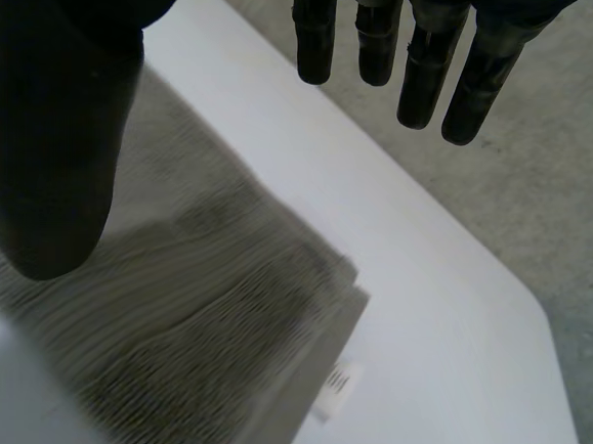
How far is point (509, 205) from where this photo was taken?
582 mm

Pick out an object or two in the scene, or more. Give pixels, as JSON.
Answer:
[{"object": "small white label", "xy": [337, 385]}]

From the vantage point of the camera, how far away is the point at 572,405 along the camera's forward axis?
0.655m

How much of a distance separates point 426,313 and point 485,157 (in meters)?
0.296

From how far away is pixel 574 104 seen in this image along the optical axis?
1.669 feet

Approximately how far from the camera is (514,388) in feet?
1.285

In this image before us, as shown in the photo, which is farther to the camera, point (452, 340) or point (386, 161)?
point (386, 161)

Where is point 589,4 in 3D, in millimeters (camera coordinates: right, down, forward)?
(342, -254, 469)

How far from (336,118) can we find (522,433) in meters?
0.441

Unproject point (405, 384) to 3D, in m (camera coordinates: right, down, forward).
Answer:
(0.083, 0.124, 0.305)

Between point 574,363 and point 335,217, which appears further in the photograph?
point 574,363

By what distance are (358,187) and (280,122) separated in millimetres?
121

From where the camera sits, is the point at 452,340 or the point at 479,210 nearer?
the point at 452,340

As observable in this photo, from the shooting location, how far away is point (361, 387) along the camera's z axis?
0.911ft

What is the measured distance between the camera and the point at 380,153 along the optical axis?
60.8 centimetres

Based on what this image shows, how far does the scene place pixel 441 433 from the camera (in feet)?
0.961

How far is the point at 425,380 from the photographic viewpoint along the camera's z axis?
320mm

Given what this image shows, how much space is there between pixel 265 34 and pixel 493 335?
0.530 meters
